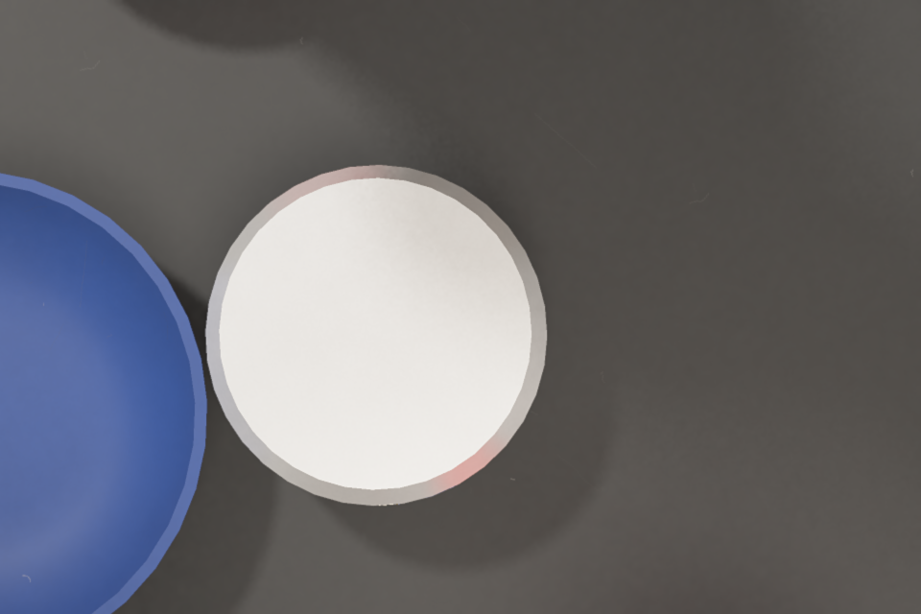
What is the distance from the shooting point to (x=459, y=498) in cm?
41.4

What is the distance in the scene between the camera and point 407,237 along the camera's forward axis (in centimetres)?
38.5

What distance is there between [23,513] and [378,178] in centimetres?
13.0

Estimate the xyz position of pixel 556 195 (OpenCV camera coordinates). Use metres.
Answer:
(0.026, -0.030, 0.421)

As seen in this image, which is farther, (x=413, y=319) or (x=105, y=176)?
(x=105, y=176)

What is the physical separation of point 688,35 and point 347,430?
145 mm

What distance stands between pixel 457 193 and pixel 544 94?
0.05 m

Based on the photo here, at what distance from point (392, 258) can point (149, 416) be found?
0.262 ft

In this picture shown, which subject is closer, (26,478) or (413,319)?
(413,319)

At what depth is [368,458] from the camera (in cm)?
38.0

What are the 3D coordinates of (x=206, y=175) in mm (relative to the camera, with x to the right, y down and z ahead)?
(-69, -36, 422)

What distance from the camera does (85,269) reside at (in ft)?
1.34

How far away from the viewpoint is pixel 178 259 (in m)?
0.42

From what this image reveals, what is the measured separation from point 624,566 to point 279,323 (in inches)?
4.45

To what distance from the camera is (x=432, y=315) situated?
0.38 meters

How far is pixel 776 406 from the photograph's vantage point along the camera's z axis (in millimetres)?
416

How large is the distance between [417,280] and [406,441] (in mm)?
40

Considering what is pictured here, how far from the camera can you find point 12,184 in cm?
39.6

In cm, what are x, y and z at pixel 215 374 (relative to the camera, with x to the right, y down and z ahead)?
(-6.1, 1.7, 38.5)

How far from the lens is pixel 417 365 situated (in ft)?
1.25
